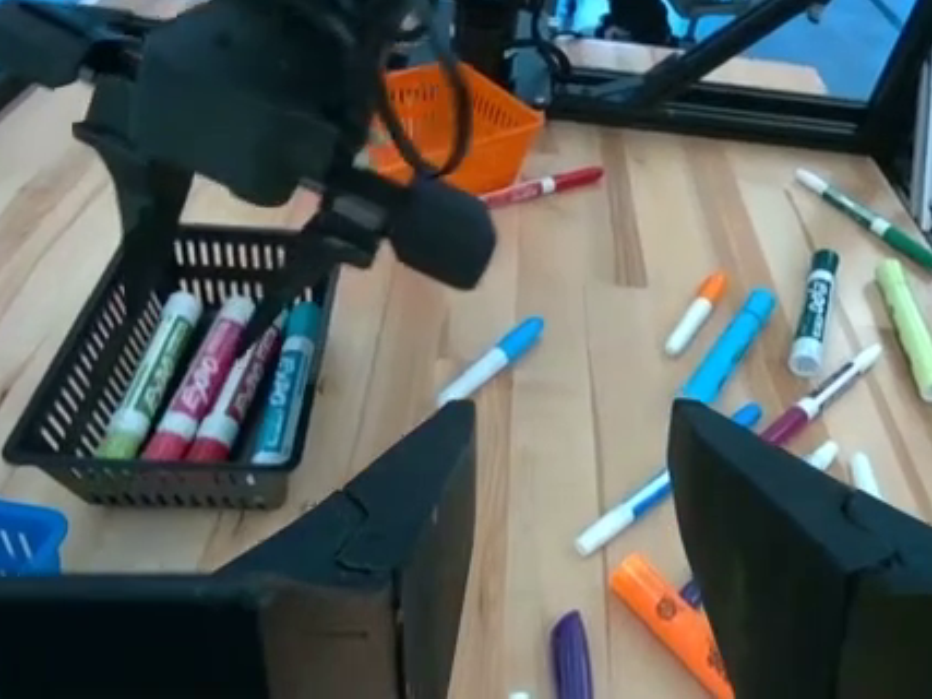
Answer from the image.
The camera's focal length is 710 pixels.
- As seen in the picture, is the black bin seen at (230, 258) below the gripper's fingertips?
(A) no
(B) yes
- A
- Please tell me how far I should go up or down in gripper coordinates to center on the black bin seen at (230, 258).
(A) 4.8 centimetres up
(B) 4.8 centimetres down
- B
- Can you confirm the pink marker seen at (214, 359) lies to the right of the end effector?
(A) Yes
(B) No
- B
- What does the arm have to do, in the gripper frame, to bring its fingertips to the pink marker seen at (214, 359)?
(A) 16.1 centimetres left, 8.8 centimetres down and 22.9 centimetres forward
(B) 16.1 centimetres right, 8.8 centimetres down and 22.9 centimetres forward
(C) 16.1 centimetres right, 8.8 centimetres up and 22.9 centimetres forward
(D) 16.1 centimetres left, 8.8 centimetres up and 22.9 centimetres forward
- A
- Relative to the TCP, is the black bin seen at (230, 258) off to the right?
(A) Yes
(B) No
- B
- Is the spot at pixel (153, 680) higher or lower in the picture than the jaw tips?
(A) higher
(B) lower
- B
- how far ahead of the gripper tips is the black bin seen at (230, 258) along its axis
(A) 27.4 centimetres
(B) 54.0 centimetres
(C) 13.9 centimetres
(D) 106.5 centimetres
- A
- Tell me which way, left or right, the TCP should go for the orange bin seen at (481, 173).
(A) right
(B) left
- B
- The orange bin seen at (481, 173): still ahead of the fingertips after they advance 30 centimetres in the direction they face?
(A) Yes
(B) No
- A
